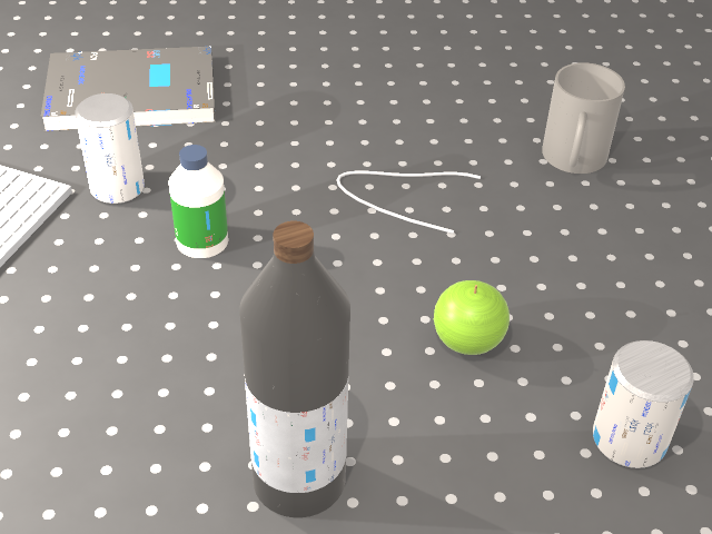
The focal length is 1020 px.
Query: Say how far the bottle @ (296,377) is from the can @ (110,148). Report lengths in cm. Answer in JSON.
Result: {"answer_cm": 50.8}
Query: Is the separation between the can @ (110,148) and the camera under 50 cm? Answer in JSON.
Result: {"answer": false}
Query: Which of these two is further from the camera: the point at (576,300), the book @ (137,78)? Answer in JSON.
Result: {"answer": "book @ (137,78)"}
Query: distance camera the bottle @ (296,377)
Report lengths in cm. Answer in JSON.
Result: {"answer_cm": 80.4}
Query: Judging from the image, how far is the point at (175,165) from the book @ (137,78)? Report lengths in cm. Answer in JSON.
Result: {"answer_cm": 17.5}
Query: Nearer to camera: the point at (80,17), or the point at (268,267)? Answer in JSON.
Result: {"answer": "point at (268,267)"}
Query: Which is more close to camera, the point at (175,165) or the point at (602,319)? Answer in JSON.
Result: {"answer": "point at (602,319)"}
